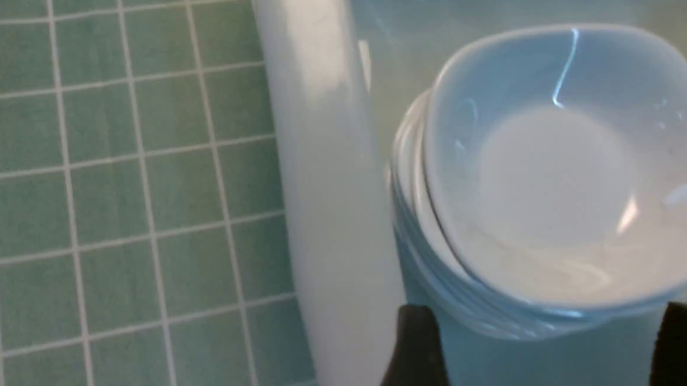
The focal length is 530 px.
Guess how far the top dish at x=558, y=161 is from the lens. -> 25.0 cm
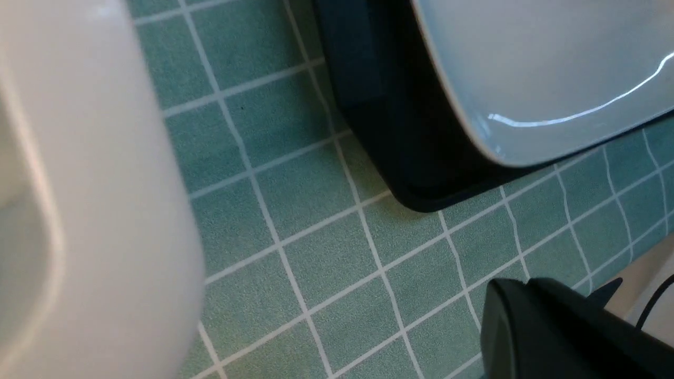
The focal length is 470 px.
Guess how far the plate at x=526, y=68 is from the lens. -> 29.8 cm
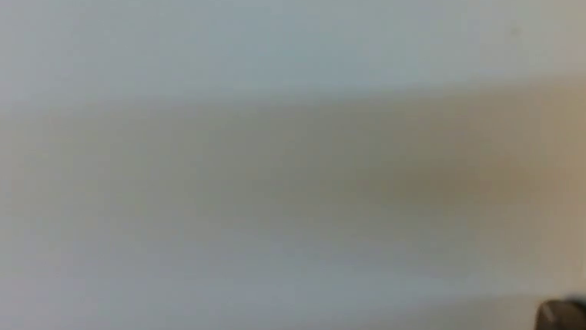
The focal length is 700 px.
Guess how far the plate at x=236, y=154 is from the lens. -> 12.2 cm
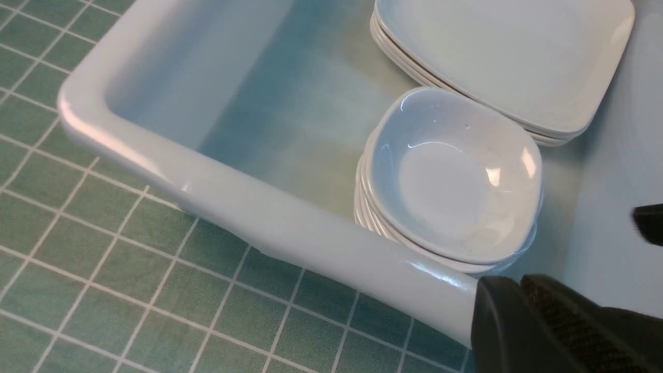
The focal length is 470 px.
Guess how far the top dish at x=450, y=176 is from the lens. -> 36.1 cm
